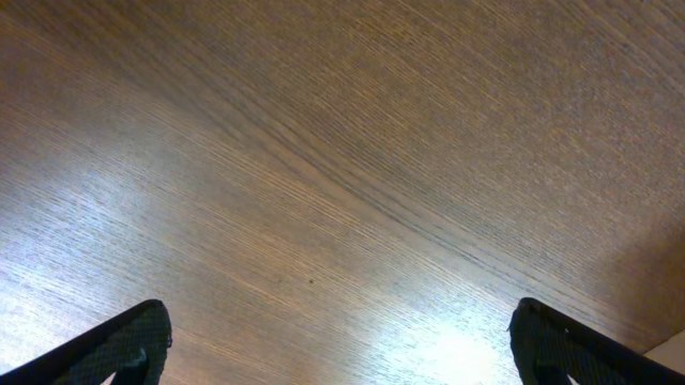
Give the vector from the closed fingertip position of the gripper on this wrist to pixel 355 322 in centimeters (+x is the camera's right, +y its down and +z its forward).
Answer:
(1.0, 7.1, 18.8)

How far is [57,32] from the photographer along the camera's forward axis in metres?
0.211

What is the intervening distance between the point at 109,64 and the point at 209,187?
0.320 ft

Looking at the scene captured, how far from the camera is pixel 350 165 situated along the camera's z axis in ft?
0.778

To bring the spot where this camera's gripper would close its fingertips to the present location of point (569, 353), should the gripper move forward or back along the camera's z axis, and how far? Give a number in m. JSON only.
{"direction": "back", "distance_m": 0.024}

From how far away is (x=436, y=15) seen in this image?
0.671 ft

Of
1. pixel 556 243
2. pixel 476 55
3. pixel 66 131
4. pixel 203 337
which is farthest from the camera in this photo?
pixel 203 337

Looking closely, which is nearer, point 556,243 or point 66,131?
point 66,131

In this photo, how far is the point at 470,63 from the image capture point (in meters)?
0.213

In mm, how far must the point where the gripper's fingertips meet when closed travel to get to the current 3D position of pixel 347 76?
162

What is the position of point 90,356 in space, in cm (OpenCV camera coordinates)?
(-4.9, 3.1, 6.6)

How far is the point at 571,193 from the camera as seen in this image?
241 mm

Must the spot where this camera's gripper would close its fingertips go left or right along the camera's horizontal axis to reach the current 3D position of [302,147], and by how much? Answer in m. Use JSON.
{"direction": "left", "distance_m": 0.027}

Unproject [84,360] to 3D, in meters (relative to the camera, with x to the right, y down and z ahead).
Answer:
(-0.049, 0.031, 0.064)

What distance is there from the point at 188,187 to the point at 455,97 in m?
0.191

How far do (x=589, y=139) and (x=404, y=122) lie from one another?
0.124 meters

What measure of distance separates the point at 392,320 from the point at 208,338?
155 mm

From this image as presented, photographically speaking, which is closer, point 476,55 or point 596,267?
point 476,55

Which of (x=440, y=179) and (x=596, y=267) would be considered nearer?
(x=440, y=179)

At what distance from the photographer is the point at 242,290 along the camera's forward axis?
27.4 centimetres

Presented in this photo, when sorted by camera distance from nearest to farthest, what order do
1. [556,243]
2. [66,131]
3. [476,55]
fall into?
[476,55], [66,131], [556,243]

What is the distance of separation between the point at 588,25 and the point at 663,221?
15.4cm

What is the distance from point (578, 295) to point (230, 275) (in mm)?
273

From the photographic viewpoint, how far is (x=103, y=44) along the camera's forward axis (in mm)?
213

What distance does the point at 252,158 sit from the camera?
0.237m

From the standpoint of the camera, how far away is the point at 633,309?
0.274m

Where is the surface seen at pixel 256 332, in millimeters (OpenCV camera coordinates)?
(-73, 115, 288)
